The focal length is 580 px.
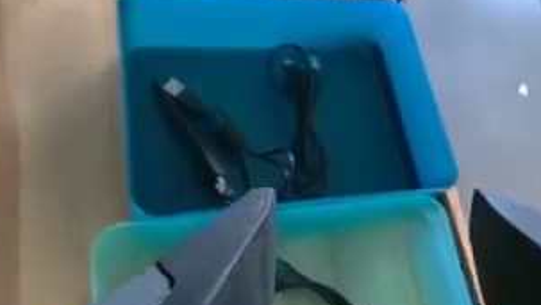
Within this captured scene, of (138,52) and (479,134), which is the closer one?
(138,52)

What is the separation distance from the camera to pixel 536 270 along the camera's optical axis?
0.08 meters

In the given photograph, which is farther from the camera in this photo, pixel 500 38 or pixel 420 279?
pixel 500 38

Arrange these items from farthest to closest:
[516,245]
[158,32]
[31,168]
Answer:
[158,32] → [31,168] → [516,245]

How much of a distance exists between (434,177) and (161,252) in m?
0.23

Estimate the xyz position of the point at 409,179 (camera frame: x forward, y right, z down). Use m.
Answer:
(0.516, 0.127, 0.024)

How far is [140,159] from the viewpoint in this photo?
0.47m

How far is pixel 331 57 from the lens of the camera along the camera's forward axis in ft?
1.81

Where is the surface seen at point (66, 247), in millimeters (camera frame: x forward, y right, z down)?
(429, -142, 66)

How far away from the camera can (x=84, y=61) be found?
1.611 feet

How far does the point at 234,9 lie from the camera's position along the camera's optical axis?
1.599 feet

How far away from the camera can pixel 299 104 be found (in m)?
0.51

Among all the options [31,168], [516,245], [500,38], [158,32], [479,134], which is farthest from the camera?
[500,38]

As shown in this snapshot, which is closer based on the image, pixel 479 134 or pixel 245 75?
pixel 245 75

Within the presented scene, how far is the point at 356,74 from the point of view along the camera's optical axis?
55.1cm

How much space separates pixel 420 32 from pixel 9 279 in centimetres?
162.8

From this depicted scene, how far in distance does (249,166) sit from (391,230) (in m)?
0.13

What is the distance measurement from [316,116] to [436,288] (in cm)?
17.8

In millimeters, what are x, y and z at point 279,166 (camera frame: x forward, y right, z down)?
(492, 9, 11)

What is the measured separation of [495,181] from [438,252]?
1.31 metres

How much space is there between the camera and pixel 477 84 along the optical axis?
5.870 feet

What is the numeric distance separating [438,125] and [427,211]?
0.244 feet

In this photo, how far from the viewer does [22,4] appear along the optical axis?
1.630ft
